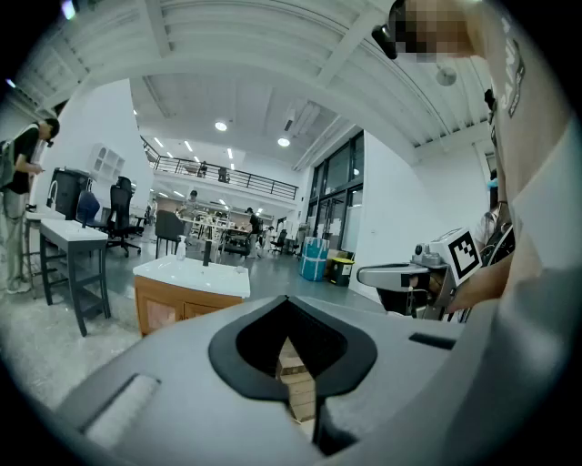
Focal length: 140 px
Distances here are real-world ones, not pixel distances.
- Please give distance of point 225,179 from point 325,246.
- Around 5.99 m
- Estimate depth: point 389,187.
- Around 2.26 m
- Give an estimate of the distance between point 174,190 and point 389,187.
- Around 8.89 m
